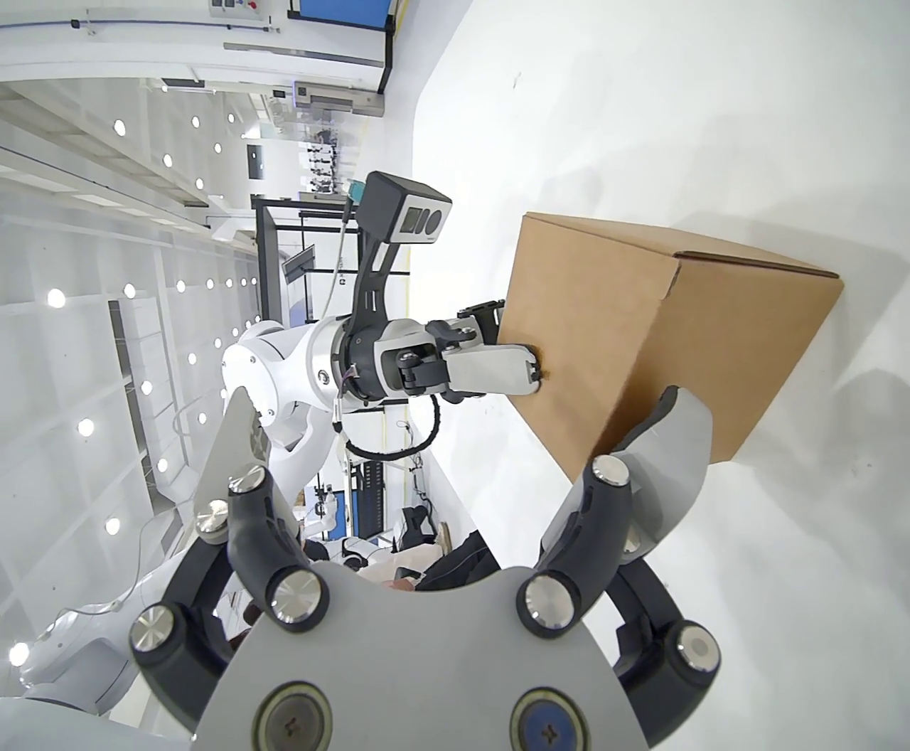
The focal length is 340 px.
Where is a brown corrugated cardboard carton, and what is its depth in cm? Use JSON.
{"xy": [623, 311], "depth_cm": 10.1}
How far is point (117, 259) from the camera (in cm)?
387.4
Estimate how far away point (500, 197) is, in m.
0.321
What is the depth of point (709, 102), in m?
0.135
